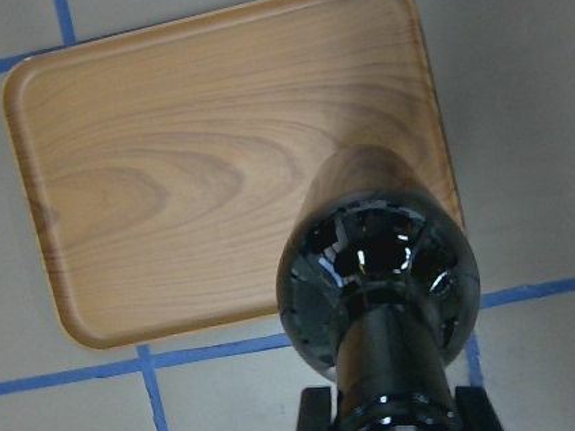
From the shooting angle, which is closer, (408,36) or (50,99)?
(408,36)

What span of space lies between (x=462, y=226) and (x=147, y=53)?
26.1cm

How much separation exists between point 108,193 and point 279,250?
0.444ft

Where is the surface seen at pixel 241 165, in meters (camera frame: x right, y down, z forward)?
(-0.033, -0.037, 0.464)

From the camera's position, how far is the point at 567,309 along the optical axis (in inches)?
17.29

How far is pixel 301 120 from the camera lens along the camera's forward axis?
0.453 m

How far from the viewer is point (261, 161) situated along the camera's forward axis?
0.461 metres

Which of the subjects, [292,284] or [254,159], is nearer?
[292,284]

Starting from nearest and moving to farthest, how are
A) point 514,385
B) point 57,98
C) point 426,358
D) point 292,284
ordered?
point 426,358 → point 292,284 → point 514,385 → point 57,98

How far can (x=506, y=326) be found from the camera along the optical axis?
1.469 ft

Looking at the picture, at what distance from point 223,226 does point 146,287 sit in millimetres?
76

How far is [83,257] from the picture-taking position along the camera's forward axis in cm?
49.2

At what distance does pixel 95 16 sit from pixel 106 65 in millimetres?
37

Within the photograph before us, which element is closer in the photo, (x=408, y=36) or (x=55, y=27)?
(x=408, y=36)

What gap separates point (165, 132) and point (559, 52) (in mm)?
288

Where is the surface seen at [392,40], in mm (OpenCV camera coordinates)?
(74, -124, 435)

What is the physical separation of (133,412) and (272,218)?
0.188m

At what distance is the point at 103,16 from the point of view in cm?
47.1

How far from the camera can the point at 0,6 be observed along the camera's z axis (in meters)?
0.483

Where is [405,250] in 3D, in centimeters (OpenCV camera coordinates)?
(3.8, 1.1, 19.8)

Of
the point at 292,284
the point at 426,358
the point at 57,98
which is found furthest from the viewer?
the point at 57,98

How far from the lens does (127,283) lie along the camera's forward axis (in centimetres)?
48.8

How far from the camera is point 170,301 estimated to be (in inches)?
19.07
